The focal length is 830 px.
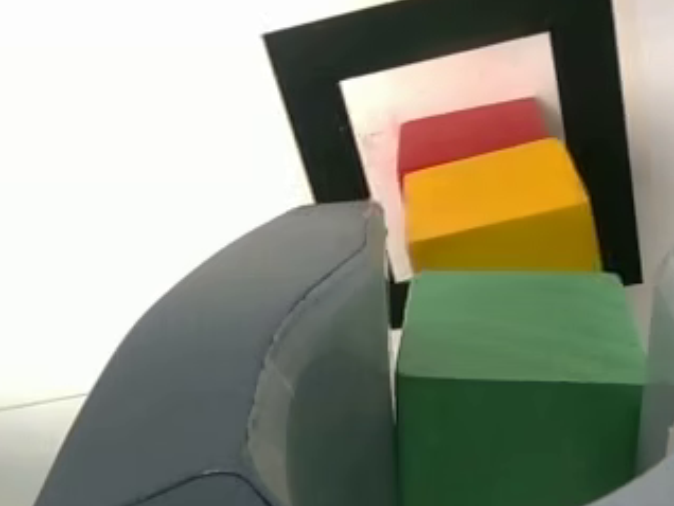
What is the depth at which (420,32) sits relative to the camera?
23.5 cm

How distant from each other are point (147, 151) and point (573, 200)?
140mm

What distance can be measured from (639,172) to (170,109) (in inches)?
5.64

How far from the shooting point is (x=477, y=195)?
18.8cm

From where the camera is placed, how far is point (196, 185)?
0.265 meters

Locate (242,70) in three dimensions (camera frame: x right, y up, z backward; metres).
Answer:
(-0.027, 0.053, -0.246)

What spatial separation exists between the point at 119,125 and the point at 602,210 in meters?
0.151

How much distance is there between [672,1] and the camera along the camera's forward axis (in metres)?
0.224

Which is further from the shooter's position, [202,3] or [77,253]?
[77,253]

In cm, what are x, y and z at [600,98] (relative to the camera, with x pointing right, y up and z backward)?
(7.7, 4.5, -23.9)

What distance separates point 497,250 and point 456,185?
2.4 cm

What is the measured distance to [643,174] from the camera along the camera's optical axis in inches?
9.80

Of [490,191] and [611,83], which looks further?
[611,83]

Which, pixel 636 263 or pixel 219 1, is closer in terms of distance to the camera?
pixel 219 1

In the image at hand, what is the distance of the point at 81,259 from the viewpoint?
0.282 m

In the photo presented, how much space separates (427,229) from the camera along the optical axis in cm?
18.1

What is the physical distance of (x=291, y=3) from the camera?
9.25 inches

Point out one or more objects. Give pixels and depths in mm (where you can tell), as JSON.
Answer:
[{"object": "green cube", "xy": [522, 392]}, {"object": "yellow cube", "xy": [501, 204], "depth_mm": 181}]
